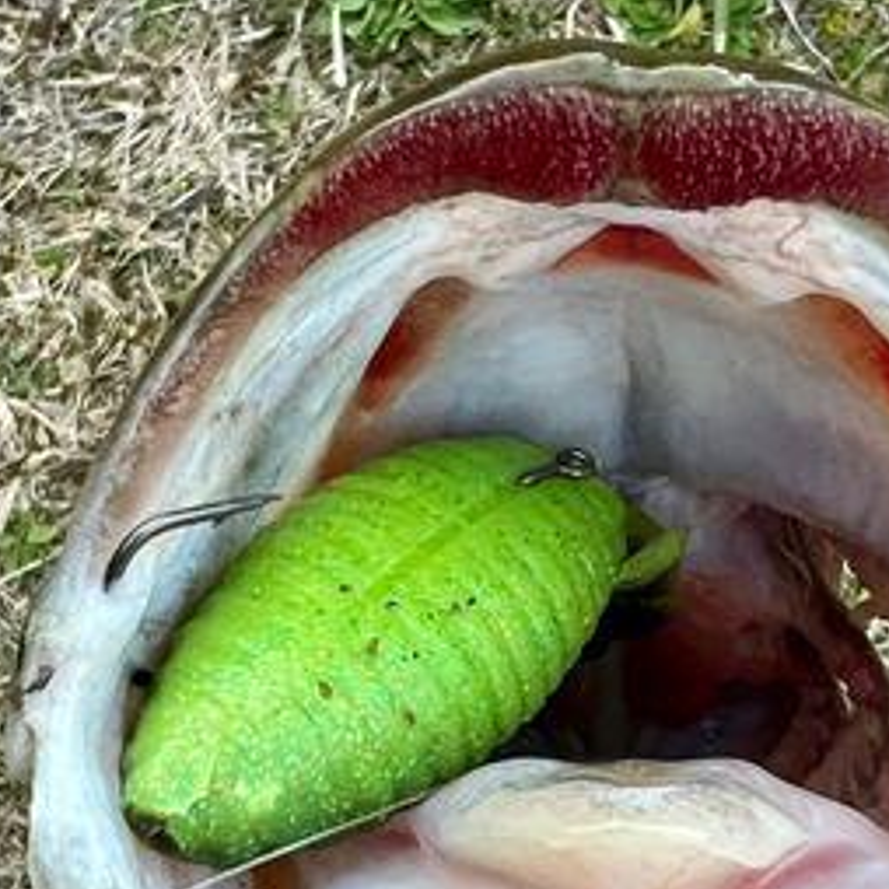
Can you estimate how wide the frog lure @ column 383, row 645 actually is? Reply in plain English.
The true width of the frog lure @ column 383, row 645 is 27 millimeters.

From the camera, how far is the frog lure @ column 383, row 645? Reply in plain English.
The frog lure @ column 383, row 645 sits 235 millimeters from the camera.

